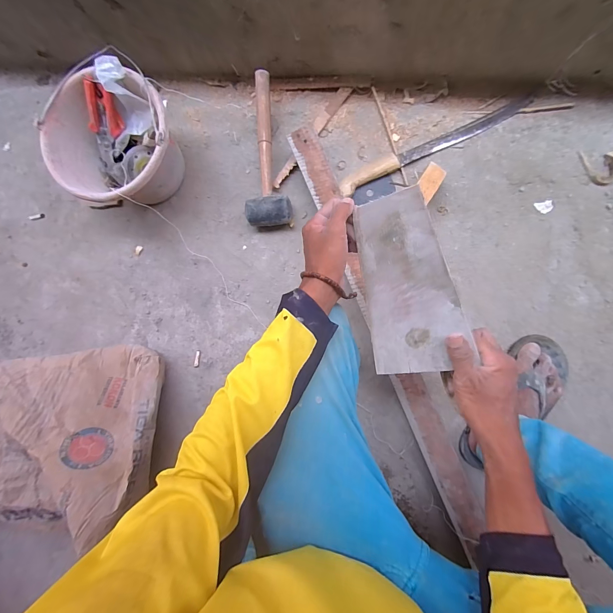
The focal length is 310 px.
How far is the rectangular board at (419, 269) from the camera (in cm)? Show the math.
Edges: (398, 190), (427, 372)
Real span ≈ 21.7 cm
Apparent span = √((427 - 398)² + (372 - 190)²) = 184 px
Distance = focal length · real span / apparent span = 310 · 21.7 / 184 = 36.6 cm
